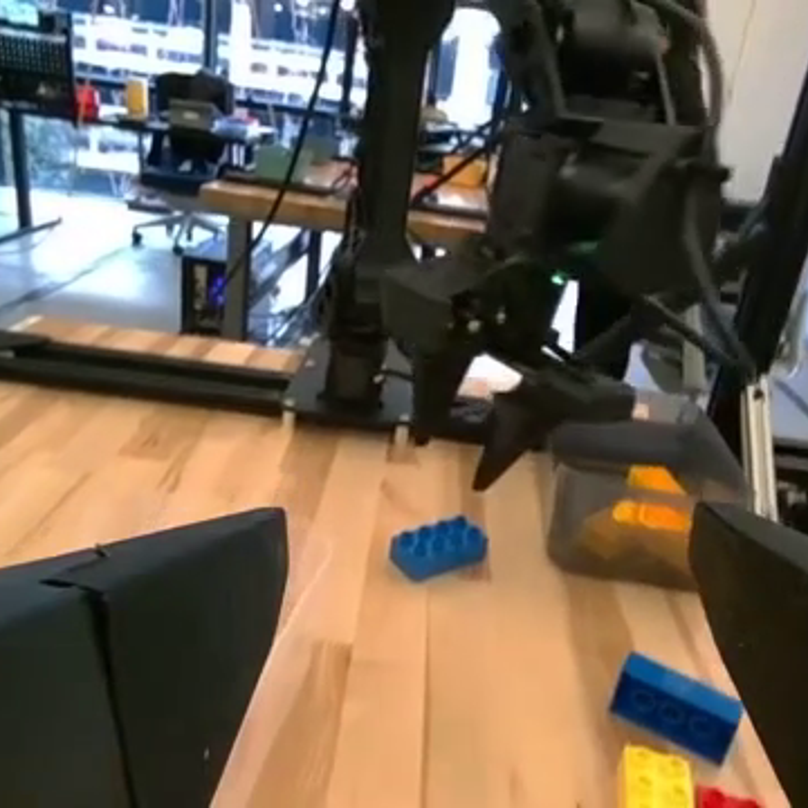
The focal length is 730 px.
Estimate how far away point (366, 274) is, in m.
0.643
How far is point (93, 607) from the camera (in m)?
0.063
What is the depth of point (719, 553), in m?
0.098
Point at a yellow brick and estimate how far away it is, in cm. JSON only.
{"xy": [663, 773], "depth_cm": 35.2}
